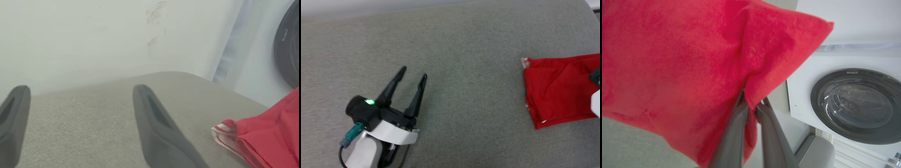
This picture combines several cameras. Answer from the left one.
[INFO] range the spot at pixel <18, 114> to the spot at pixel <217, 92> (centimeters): 56.4
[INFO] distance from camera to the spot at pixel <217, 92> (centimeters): 61.2
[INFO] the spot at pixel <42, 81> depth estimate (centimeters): 58.1
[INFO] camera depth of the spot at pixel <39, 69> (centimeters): 56.3
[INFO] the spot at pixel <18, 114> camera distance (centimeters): 8.0
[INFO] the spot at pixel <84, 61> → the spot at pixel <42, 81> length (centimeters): 12.5
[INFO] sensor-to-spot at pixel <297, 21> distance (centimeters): 107.5
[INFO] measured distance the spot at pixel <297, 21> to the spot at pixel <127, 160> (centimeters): 100.0
